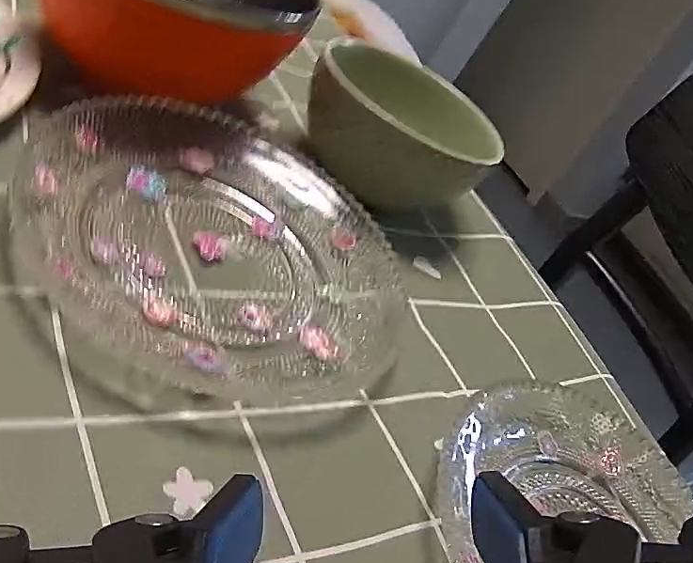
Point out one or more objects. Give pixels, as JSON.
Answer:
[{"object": "green bowl", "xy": [408, 132]}, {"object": "big glass plate", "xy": [206, 249]}, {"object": "small glass plate", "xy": [563, 447]}]

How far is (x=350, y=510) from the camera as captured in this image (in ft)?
0.66

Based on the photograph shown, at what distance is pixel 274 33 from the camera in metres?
0.27

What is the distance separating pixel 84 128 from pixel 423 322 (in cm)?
15.9

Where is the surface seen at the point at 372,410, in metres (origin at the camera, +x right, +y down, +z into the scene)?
(0.009, 0.044, 0.238)

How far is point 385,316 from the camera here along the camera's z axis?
27.6cm

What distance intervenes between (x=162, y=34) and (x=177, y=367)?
0.13 metres

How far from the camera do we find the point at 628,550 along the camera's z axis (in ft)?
0.29

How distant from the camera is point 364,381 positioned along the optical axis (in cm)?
24.5

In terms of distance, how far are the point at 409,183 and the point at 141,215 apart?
0.12 metres

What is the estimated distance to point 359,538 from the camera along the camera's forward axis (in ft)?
0.64

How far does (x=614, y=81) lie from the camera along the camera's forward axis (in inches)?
92.03

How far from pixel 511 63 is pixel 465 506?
2.78m

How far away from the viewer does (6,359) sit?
0.18 metres

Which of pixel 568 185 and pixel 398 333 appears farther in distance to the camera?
pixel 568 185

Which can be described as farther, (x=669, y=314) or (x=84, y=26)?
(x=669, y=314)

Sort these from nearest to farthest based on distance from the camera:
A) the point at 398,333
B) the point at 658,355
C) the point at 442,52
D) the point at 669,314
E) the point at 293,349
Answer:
the point at 293,349 → the point at 398,333 → the point at 658,355 → the point at 442,52 → the point at 669,314

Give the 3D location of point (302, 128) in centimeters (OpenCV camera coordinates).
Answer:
(-2.4, -8.2, 36.8)
